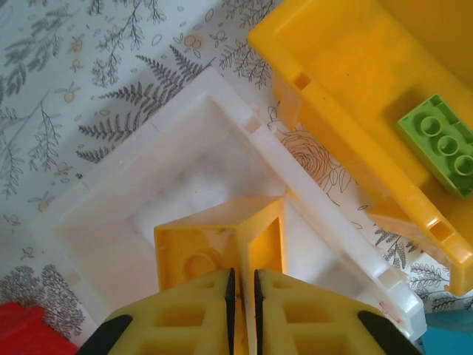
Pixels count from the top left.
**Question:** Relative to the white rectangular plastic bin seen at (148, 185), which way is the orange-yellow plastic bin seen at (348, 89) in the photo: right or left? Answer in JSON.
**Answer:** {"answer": "right"}

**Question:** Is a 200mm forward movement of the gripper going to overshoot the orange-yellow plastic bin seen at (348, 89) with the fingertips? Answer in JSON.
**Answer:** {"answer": true}

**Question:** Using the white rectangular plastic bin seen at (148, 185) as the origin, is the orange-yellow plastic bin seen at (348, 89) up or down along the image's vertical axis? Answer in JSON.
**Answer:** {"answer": "up"}

